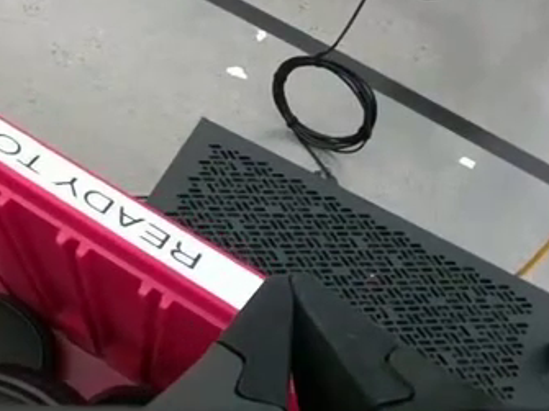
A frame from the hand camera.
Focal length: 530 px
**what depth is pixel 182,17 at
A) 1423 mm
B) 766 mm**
A) 1423 mm

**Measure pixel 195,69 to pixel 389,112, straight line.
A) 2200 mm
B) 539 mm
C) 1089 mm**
B) 539 mm

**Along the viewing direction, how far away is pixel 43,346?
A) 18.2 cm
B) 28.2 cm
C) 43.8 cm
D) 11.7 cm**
B) 28.2 cm

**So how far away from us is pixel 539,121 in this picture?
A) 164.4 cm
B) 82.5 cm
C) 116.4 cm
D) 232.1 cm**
A) 164.4 cm

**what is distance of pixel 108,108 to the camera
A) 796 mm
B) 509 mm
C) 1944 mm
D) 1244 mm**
D) 1244 mm

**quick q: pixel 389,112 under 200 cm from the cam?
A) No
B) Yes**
B) Yes

